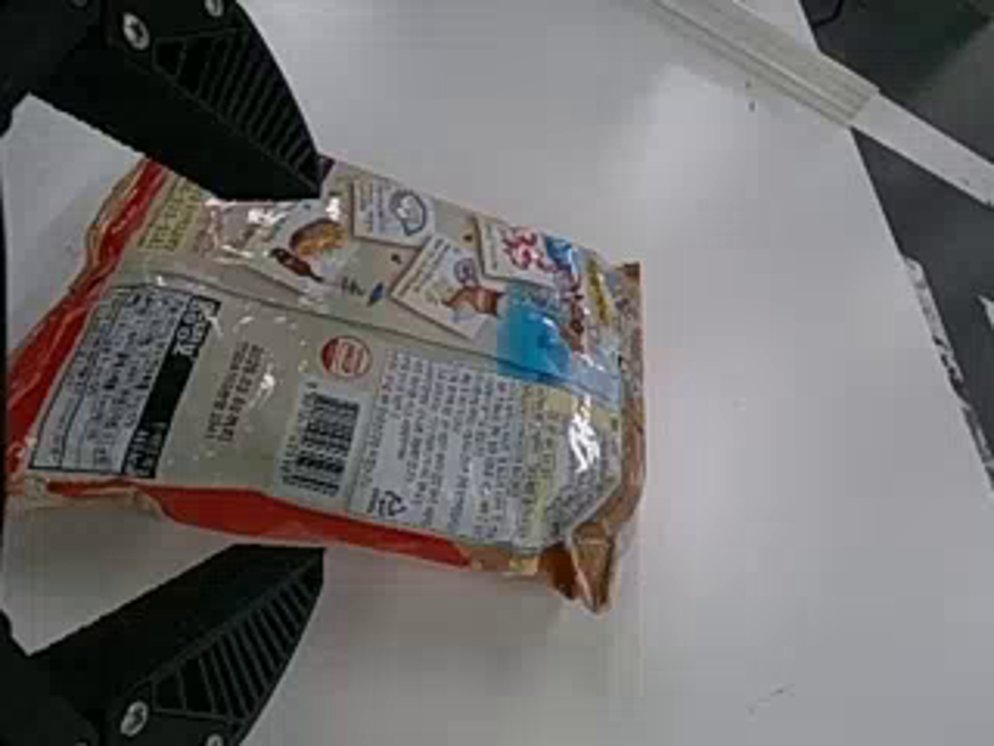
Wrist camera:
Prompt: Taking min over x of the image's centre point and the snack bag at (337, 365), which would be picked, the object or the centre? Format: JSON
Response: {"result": "the object"}

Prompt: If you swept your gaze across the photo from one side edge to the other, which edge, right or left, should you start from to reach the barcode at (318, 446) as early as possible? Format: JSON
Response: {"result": "left"}

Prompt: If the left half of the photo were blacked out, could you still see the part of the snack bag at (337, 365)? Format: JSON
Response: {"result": "no"}

